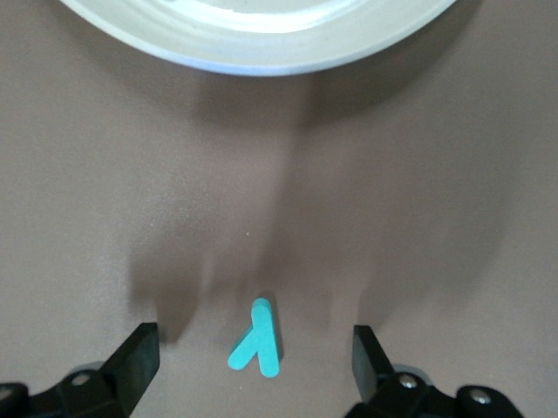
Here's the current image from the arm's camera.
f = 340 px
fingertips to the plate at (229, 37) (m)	0.131
